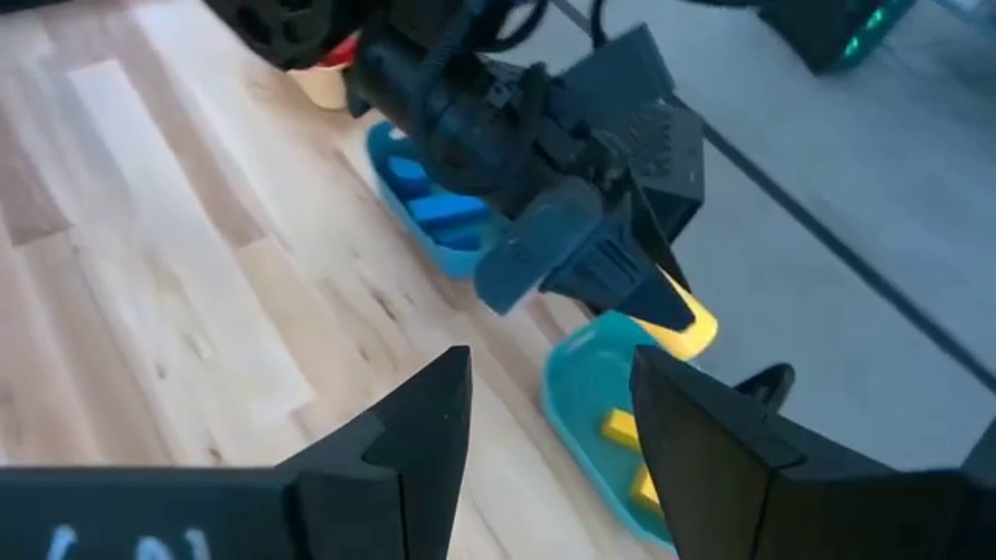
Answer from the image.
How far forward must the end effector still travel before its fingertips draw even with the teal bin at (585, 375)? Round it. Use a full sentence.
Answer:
The along-axis distance from the fingertips to the teal bin at (585, 375) works out to 0.27 m.
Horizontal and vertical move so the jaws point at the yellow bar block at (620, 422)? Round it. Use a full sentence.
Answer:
The lateral and vertical move bringing the gripper in line with the yellow bar block at (620, 422) is 0.08 m to the right and 0.18 m down.
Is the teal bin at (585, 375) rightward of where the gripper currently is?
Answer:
yes
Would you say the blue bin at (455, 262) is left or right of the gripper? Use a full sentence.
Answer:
The blue bin at (455, 262) is positioned to the gripper's left.
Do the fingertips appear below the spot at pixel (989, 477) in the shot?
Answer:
No.
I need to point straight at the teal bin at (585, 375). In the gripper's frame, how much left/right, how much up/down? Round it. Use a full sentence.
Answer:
The in-plane displacement from the gripper axis to the teal bin at (585, 375) amounts to 0.05 m to the right and 0.16 m down.
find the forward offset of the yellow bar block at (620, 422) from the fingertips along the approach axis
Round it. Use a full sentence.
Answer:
Only counting the approach direction, the yellow bar block at (620, 422) is forward of the fingertip plane by 0.23 m.
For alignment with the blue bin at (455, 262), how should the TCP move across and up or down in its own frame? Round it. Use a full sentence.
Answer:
To center the blue bin at (455, 262) on the tool axis, the gripper moves 0.05 m to the left and 0.07 m down.
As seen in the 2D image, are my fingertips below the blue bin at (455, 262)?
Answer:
Yes.
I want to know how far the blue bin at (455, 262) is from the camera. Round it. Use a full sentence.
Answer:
The blue bin at (455, 262) lies at roughly 0.40 m from the camera.
